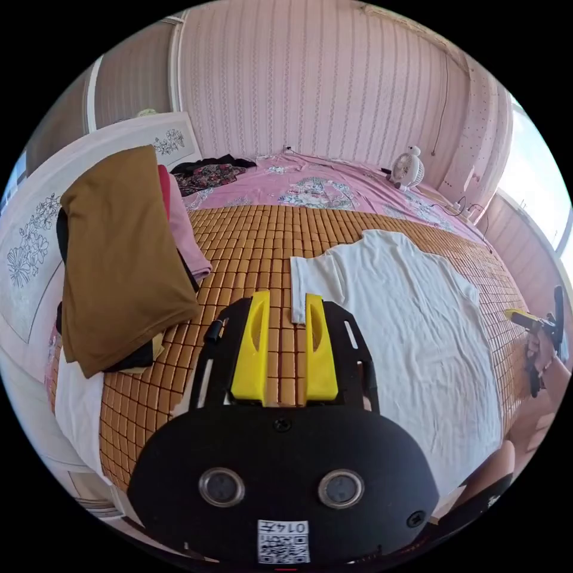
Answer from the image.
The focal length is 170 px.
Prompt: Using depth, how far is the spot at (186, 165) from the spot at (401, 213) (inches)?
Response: 48.2 inches.

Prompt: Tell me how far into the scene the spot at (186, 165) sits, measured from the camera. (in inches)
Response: 29.7 inches.

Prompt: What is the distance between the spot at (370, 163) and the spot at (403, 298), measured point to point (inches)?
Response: 64.8 inches.

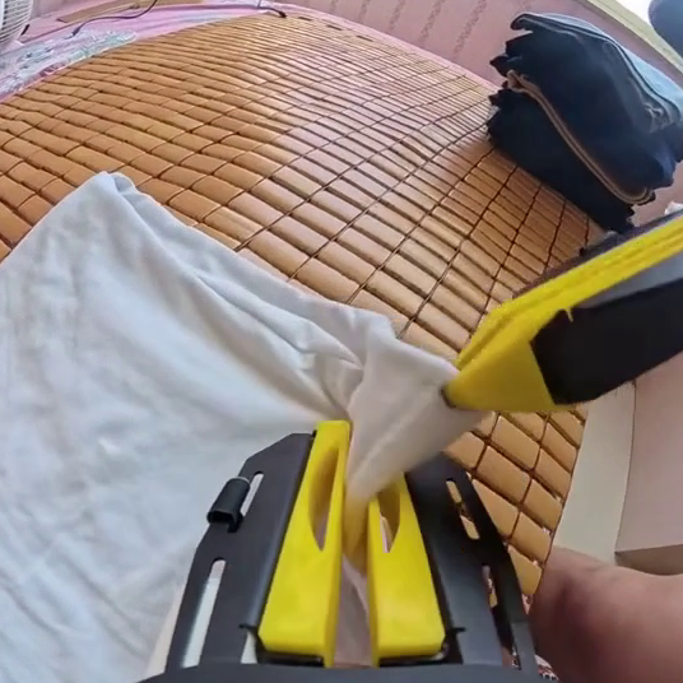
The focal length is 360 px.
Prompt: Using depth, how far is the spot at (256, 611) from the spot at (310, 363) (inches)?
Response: 5.1 inches.

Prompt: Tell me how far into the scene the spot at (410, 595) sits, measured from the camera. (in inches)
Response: 2.3 inches.

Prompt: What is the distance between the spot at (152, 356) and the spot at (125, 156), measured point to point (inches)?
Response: 7.5 inches.

